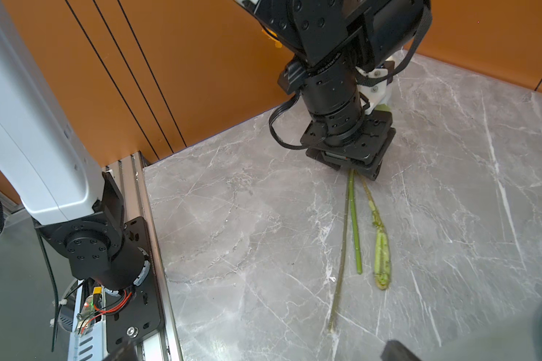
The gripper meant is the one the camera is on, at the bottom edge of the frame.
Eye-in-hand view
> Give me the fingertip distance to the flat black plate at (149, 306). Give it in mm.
That's about 279 millimeters.
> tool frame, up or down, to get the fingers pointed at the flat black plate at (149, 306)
In gripper coordinates, pointing straight at the flat black plate at (149, 306) requires the gripper to move down.
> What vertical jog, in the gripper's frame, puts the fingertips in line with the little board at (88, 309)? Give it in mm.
For the arm to point straight at the little board at (88, 309), its up/down shift in the gripper frame is 182 millimeters down.
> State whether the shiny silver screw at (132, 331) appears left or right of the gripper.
Left, that's it.
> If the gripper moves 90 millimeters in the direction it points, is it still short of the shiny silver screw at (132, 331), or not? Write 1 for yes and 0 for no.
1
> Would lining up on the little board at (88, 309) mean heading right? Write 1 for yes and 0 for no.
0
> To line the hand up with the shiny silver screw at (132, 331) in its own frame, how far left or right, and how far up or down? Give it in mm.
Go 153 millimeters to the left and 171 millimeters down.
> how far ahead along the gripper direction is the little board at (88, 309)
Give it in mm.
Around 191 millimeters to go.
